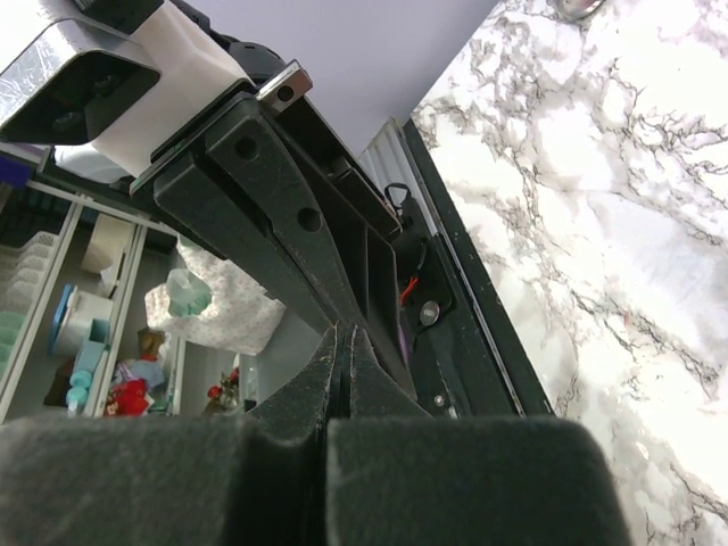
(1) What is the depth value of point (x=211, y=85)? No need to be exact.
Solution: 16 centimetres.
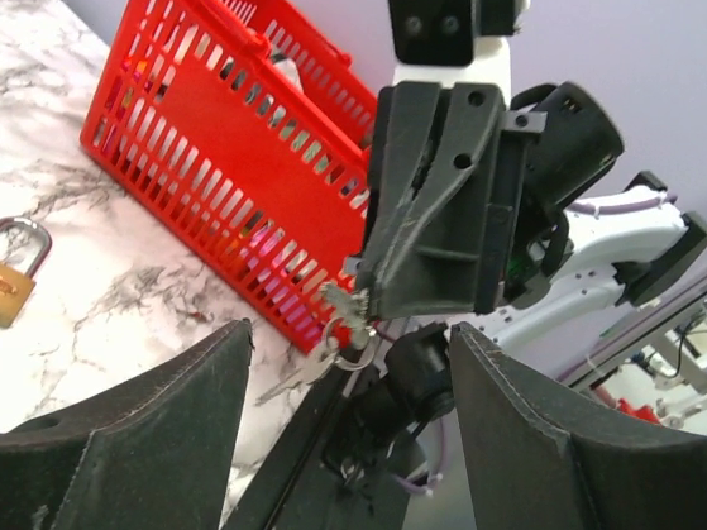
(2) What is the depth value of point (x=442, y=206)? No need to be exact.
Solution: 19 centimetres.
